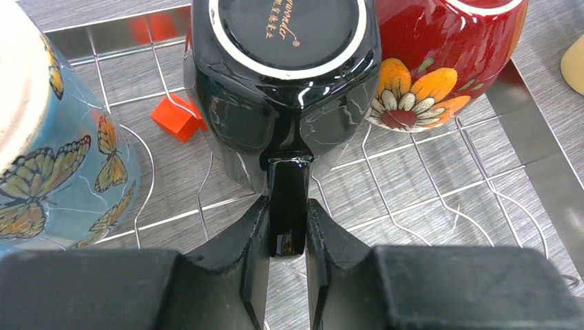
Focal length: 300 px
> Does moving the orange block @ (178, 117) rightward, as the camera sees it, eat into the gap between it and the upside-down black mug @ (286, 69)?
yes
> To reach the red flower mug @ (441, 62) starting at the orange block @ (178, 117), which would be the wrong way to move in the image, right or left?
left
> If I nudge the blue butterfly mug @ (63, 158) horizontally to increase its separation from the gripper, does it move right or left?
left
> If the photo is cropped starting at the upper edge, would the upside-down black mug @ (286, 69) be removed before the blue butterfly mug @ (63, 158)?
yes
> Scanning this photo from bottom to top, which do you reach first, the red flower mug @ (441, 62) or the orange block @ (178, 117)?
the orange block
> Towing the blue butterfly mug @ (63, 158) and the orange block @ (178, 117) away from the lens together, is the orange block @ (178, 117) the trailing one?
no
